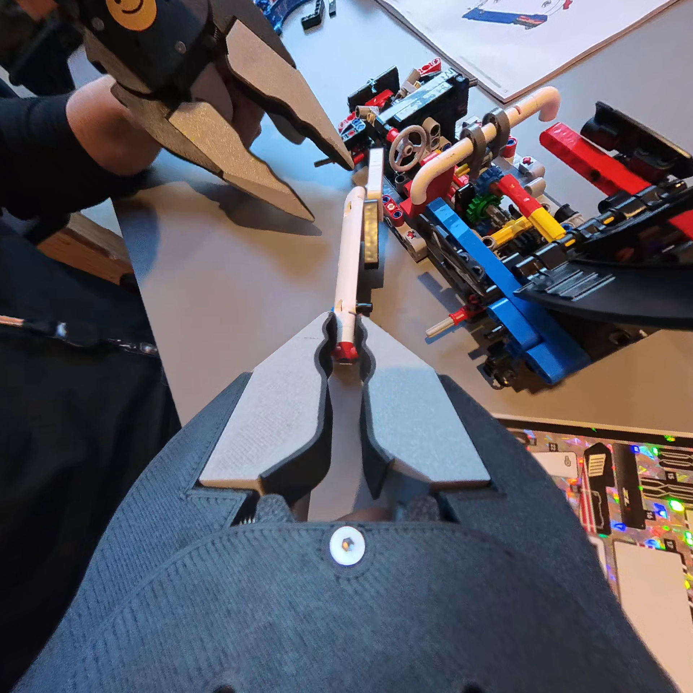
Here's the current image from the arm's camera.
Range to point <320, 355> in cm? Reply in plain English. Approximately 10.7 centimetres.
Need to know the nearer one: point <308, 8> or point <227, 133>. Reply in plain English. Point <227, 133>.
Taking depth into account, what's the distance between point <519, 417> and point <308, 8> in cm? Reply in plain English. Approximately 50.6 centimetres.
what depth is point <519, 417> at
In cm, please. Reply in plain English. About 14.9 centimetres.
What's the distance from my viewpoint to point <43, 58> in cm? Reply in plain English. I'd estimate 84.0 centimetres.
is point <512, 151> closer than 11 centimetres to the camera No
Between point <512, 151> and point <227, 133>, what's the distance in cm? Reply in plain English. My estimate is 18.0 centimetres.
